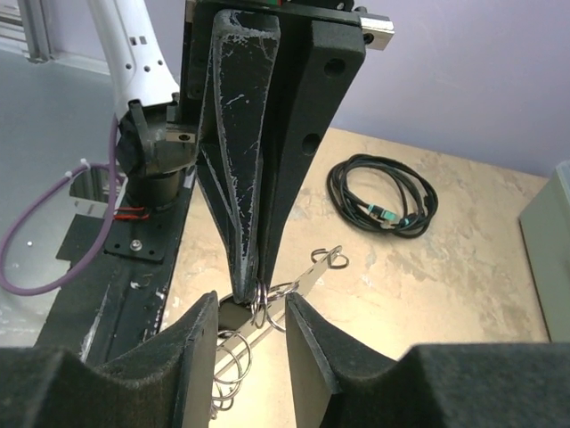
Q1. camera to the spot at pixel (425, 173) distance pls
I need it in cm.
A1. ~71.6 cm

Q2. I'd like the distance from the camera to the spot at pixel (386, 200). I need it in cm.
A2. ~63.5 cm

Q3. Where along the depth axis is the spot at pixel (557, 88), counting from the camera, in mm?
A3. ~705 mm

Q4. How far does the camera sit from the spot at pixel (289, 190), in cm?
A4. ~16.8 cm

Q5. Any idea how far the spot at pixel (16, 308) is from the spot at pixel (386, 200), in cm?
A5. ~52.3 cm

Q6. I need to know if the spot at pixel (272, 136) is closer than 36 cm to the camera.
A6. Yes

